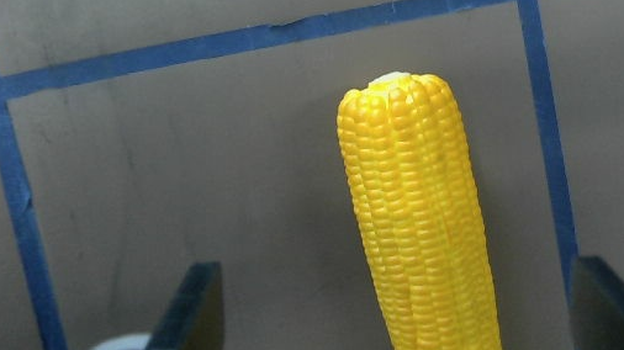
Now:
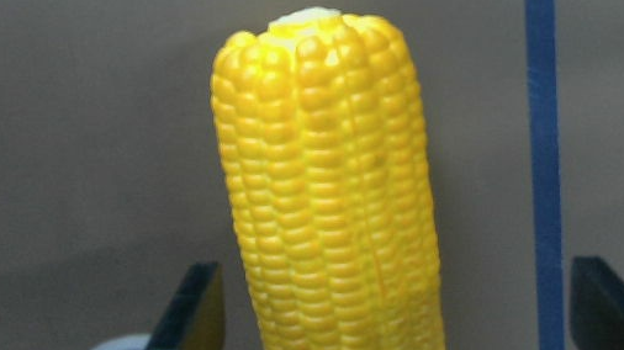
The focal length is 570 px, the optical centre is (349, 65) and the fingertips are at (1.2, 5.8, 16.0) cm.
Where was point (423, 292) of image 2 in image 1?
[475, 242]
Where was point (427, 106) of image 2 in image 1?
[467, 131]
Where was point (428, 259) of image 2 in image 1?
[476, 222]
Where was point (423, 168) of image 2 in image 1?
[468, 164]
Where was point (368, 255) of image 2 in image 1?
[439, 216]
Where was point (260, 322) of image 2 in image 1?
[374, 270]
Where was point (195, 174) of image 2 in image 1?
[323, 184]
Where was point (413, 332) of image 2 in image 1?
[471, 268]
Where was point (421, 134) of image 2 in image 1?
[464, 143]
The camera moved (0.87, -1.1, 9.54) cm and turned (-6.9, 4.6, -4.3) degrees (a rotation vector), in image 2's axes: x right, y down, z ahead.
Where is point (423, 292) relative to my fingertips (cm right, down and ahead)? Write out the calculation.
In image 1: (475, 242)
Lens distortion: small
With the camera's turn undone = (475, 242) rotated by (6.9, -4.6, 4.3) degrees = (414, 174)
Disparity in y = 174 − 292 = -118 px
Pixels from centre = 174 − 65 = 109 px
Depth = (focal length × move down − pixels from centre × move ahead) ÷ disparity = (570 × (-1.1) − 109 × 9.54) ÷ (-118) = (-627 − 1039.86) ÷ (-118) = -1666.86 ÷ (-118) = 14.1 cm
Right of the camera = (x − centre x) × depth ÷ focal length = (423 − 349) × 14.1 ÷ 570 = 1.8 cm
Down from the camera = (y − centre y) × depth ÷ focal length = (292 − 65) × 14.1 ÷ 570 = 5.6 cm
From the fingertips = (right, down, depth) − fingertips = (1.8, 5.6, 14.1) − (1.2, 5.8, 16.0) = (0.6, -0.2, -1.9) cm
If I closed now, would that point be between the fingertips? yes
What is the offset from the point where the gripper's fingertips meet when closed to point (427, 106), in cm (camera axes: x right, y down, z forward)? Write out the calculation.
In image 1: (467, 131)
Lens distortion: small
With the camera's turn undone = (467, 131) rotated by (6.9, -4.6, 4.3) degrees = (417, 68)
Disparity in y = 68 − 106 = -38 px
Pixels from centre = 68 − 65 = 3 px
Depth = (focal length × move down − pixels from centre × move ahead) ÷ disparity = (570 × (-1.1) − 3 × 9.54) ÷ (-38) = (-627 − 28.62) ÷ (-38) = -655.62 ÷ (-38) = 17.3 cm
Right of the camera = (x − centre x) × depth ÷ focal length = (427 − 349) × 17.3 ÷ 570 = 2.4 cm
Down from the camera = (y − centre y) × depth ÷ focal length = (106 − 65) × 17.3 ÷ 570 = 1.2 cm
From the fingertips = (right, down, depth) − fingertips = (2.4, 1.2, 17.3) − (1.2, 5.8, 16.0) = (1.2, -4.6, 1.3) cm
If I closed now, would that point be between the fingertips? no
